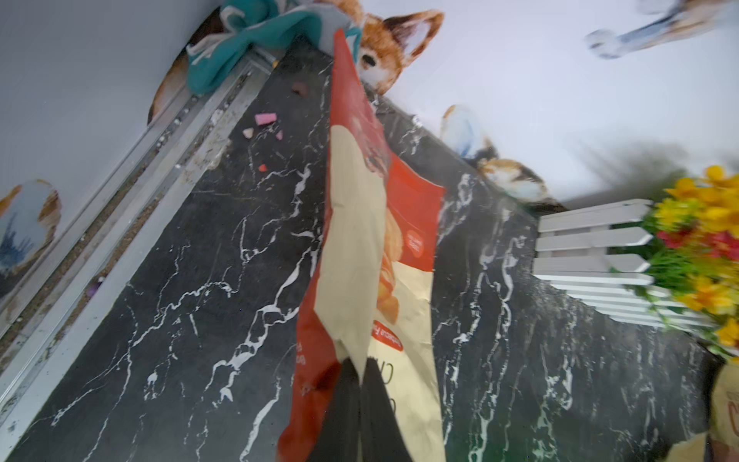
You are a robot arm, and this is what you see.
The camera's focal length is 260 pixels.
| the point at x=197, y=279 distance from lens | 0.23 m. |
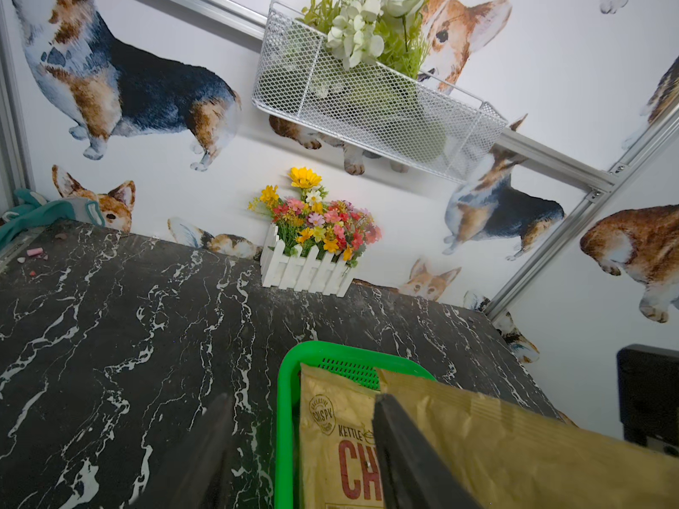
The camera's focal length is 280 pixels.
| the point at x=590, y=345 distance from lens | 0.73 m. |
